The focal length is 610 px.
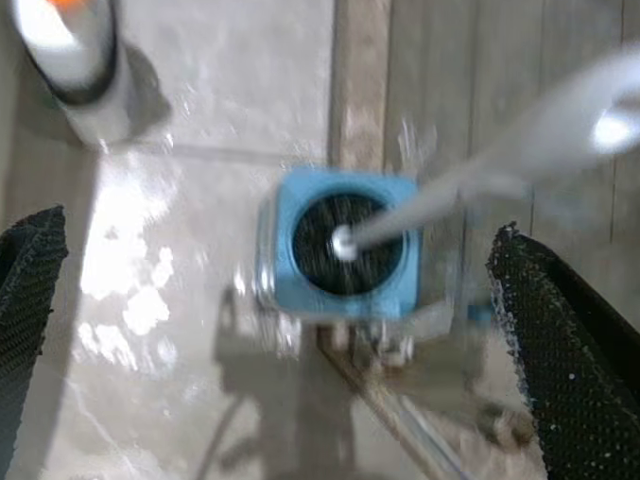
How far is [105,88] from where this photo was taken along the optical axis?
1.384 ft

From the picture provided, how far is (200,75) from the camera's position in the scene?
1.941ft

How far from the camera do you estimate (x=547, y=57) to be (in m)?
0.66

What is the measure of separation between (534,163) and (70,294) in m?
0.45

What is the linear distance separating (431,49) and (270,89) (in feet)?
0.51

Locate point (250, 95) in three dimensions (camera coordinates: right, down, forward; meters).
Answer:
(-0.072, -0.141, 0.605)

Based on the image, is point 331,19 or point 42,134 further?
point 331,19

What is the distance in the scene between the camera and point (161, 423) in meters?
0.56

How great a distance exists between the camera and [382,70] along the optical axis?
1.937 ft

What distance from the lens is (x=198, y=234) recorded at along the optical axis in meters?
0.58

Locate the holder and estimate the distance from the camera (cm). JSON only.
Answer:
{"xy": [341, 252], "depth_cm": 43.6}

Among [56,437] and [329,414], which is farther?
[329,414]

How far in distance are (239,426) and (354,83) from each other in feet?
1.12

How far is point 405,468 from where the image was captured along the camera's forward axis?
2.003 feet

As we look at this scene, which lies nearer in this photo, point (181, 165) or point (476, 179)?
point (476, 179)

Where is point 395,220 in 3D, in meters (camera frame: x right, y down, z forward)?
(0.039, -0.010, 0.347)

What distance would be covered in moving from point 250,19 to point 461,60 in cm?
20.8

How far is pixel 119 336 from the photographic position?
0.55 m
